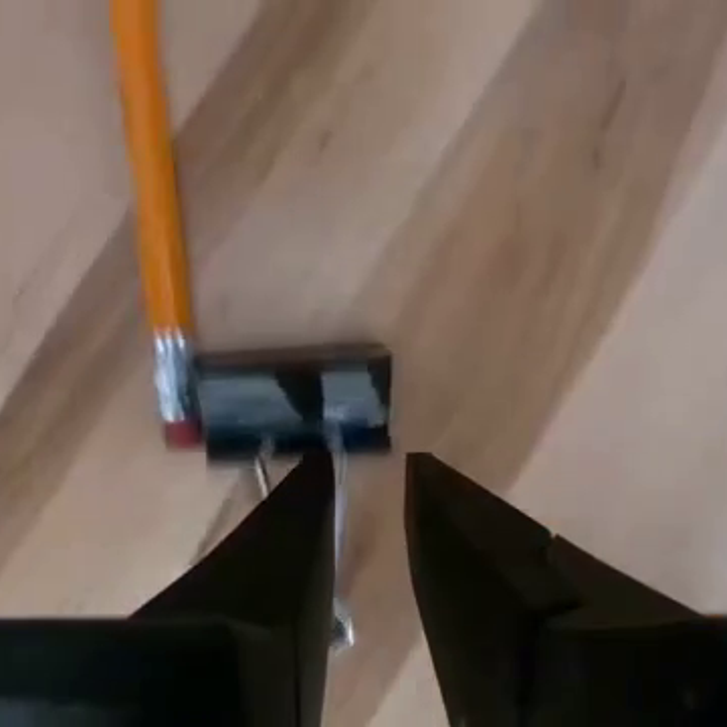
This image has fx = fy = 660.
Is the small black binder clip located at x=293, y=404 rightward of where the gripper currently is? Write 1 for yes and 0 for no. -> 0
